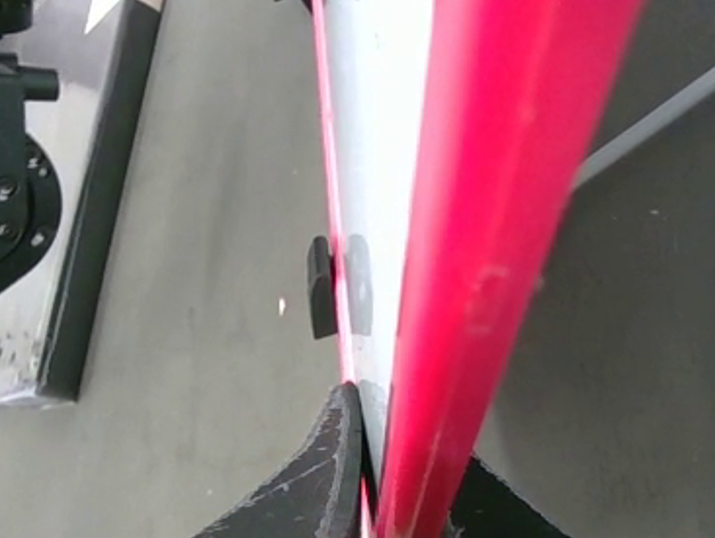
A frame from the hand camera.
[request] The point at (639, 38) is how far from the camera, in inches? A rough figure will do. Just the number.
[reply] 7
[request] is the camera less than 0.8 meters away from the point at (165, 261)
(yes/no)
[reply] yes
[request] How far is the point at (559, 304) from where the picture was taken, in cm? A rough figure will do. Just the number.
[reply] 18
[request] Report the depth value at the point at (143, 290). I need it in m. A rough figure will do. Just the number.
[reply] 0.35
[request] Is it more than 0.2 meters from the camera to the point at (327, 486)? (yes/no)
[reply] no
